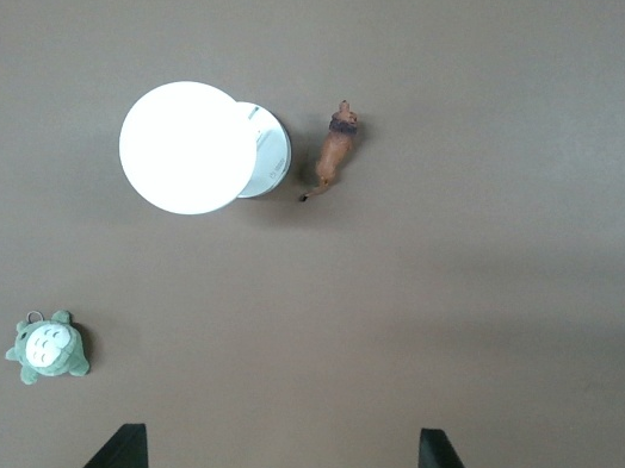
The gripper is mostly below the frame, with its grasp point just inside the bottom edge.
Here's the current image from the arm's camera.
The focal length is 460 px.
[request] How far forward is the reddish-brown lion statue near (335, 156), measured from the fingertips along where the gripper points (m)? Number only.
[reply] 0.404
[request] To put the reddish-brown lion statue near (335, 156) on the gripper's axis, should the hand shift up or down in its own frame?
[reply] up
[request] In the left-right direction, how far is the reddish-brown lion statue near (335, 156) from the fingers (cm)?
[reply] 3.7 to the right
